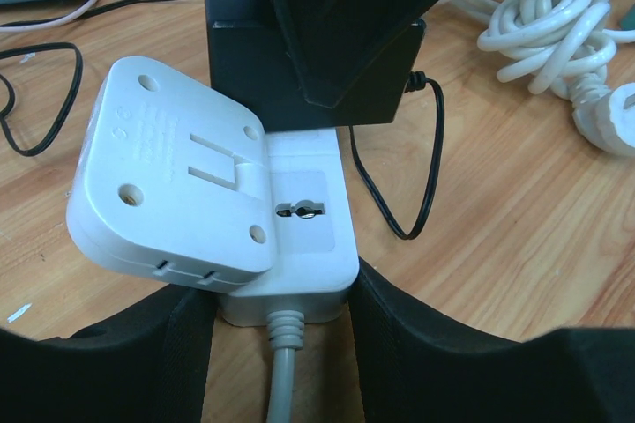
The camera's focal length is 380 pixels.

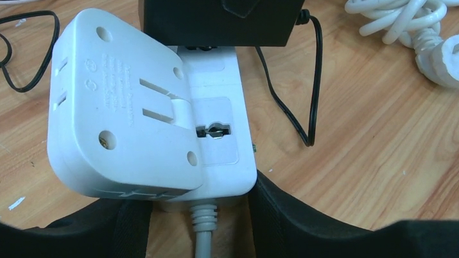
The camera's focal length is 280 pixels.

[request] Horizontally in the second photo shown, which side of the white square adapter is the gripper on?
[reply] right
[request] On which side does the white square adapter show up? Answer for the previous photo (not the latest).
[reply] left
